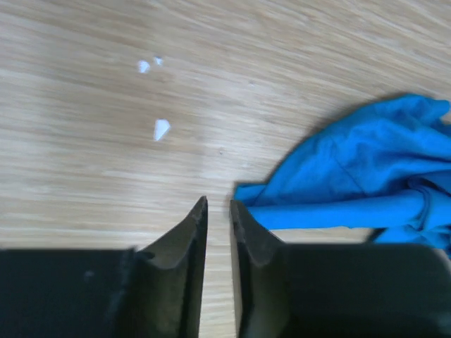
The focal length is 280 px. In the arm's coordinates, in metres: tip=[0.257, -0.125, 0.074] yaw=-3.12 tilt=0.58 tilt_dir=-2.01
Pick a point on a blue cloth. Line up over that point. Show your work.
Blue cloth: at (375, 170)
Spot straight below the gripper: (196, 165)
Gap right in the picture ≈ 0.151 m
Gap up in the picture ≈ -0.013 m
Picture right, in the arm's axes = (cos(yaw), sin(yaw)) = (cos(-3.12), sin(-3.12)) = (-1.000, -0.022)
Picture up, in the arm's axes = (-sin(yaw), cos(yaw)) = (0.022, -1.000)
Move = gap right · picture right + gap up · picture up = 0.151 · (-1.000, -0.022) + (-0.013) · (0.022, -1.000) = (-0.151, 0.010) m
Target = tip + move = (0.257, -0.125) + (-0.151, 0.010) = (0.106, -0.115) m
Distance to move = √((-0.151)² + 0.010²) = 0.151 m
Lined up already (within 0.02 m)? 0.151 ≥ 0.02, so no
